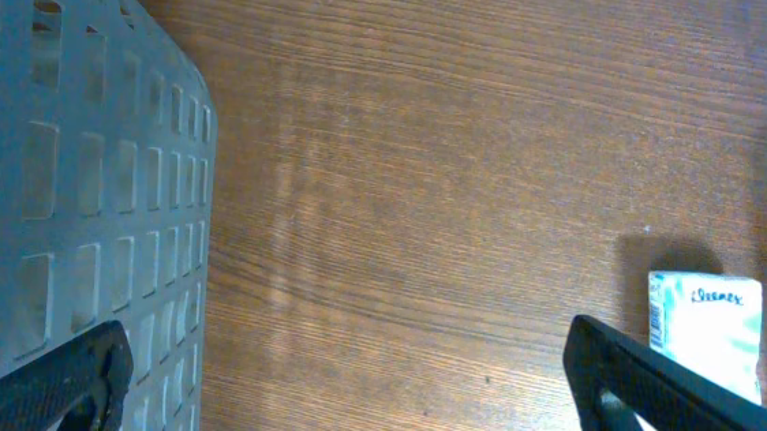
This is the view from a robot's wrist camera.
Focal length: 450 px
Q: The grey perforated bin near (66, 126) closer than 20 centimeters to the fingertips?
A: yes
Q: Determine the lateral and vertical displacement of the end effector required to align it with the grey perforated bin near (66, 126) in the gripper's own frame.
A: left by 8.8 centimeters; up by 2.9 centimeters
